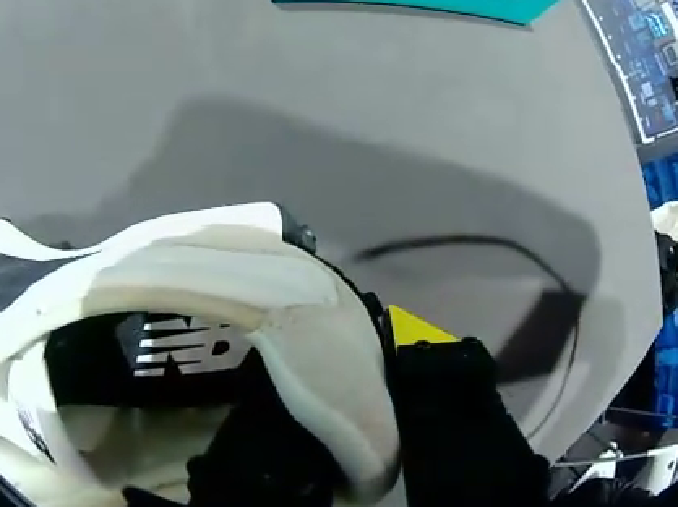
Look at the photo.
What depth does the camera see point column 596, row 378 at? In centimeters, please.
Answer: 36.8cm
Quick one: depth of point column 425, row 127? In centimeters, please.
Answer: 29.1cm
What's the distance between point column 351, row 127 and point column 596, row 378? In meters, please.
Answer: 0.471m
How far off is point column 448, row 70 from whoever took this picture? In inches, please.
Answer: 12.0in
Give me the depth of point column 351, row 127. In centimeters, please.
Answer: 26.8cm
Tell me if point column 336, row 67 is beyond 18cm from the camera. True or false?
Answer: true
